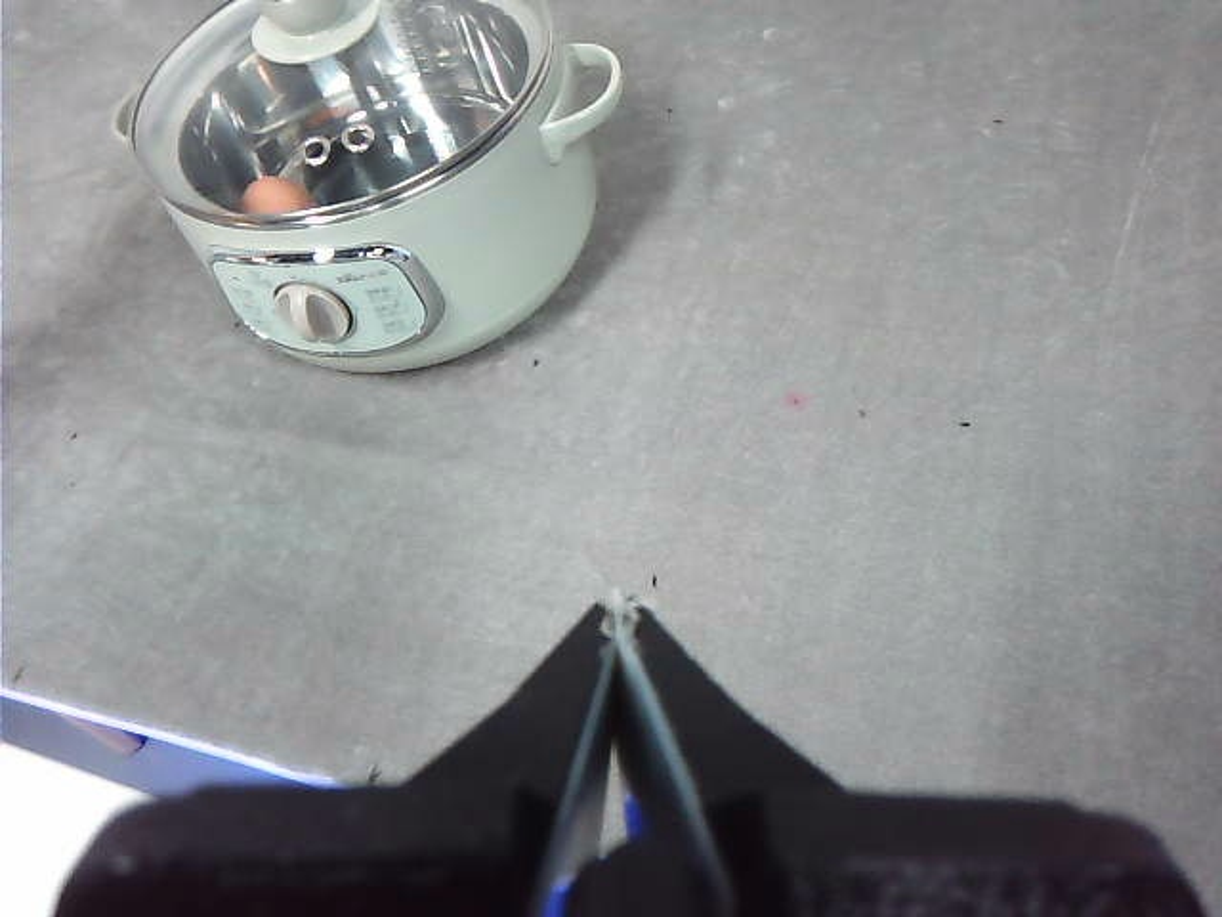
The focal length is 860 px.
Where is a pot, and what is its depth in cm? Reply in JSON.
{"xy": [392, 251], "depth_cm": 43.1}
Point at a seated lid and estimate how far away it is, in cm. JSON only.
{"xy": [354, 98], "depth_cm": 53.9}
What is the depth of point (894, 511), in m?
0.437
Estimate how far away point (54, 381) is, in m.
0.573
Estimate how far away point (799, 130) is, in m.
0.594
